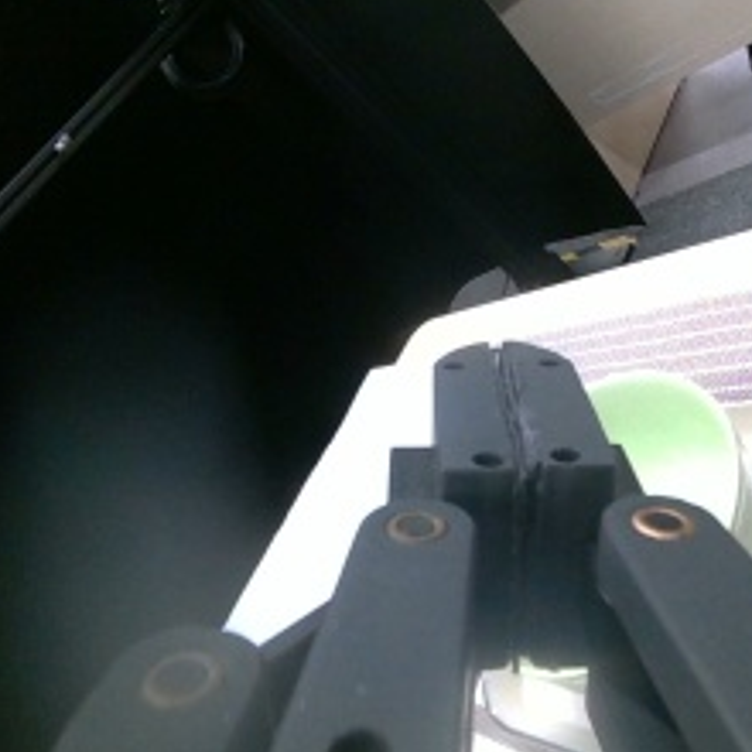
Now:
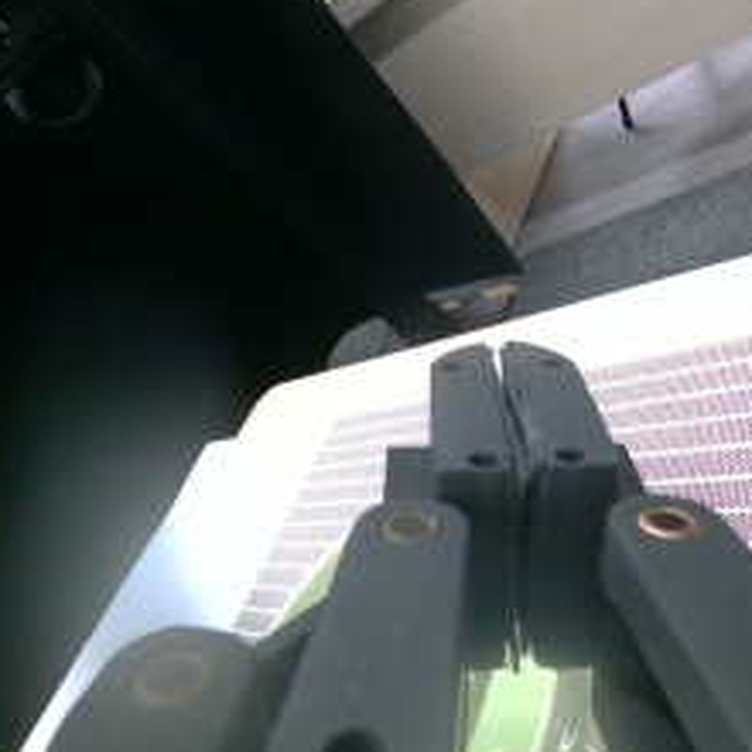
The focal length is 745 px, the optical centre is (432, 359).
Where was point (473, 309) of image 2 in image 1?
[590, 260]
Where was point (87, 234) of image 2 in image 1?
[232, 188]
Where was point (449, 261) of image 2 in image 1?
[568, 213]
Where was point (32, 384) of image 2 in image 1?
[188, 326]
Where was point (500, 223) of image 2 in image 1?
[621, 174]
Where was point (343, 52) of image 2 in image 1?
[469, 4]
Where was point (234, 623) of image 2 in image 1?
hidden
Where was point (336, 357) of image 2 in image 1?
[456, 306]
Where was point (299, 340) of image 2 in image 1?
[422, 289]
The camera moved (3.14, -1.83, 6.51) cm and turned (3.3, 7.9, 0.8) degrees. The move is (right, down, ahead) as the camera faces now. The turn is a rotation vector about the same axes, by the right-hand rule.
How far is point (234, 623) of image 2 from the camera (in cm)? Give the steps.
Match in image 1: hidden, so can't triangulate
Depth ≈ 39.6 cm
